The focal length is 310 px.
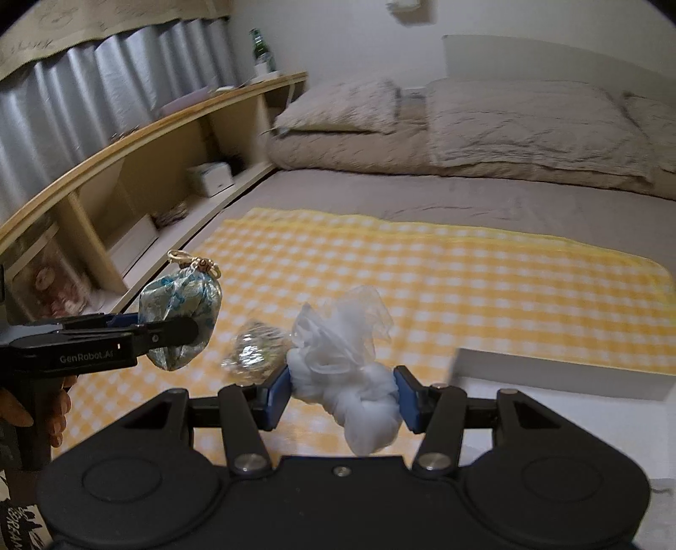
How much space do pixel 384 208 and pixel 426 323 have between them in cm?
35.7

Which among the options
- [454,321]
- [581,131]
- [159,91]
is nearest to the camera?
[454,321]

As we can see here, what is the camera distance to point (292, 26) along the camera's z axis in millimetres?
912

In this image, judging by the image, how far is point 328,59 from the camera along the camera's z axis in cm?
99.3

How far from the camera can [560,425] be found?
0.201 ft

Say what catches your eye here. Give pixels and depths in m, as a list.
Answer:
- tissue box (211, 178): 0.828 m
- white box (562, 368): 0.278 m

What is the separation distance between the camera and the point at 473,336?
39.1 cm

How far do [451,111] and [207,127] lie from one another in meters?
0.842

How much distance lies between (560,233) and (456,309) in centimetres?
31.5

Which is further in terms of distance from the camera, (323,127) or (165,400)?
(323,127)

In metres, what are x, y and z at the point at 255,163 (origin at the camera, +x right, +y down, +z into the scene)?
(-0.319, -0.464, 1.014)

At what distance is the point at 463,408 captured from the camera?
0.080m

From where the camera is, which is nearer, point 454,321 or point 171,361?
point 171,361

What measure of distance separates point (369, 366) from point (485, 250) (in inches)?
18.63

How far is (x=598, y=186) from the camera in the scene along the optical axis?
618mm

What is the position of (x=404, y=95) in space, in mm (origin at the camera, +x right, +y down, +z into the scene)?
(209, -708, 947)

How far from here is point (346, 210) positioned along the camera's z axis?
0.708 m

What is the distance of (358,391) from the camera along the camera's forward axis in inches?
4.70
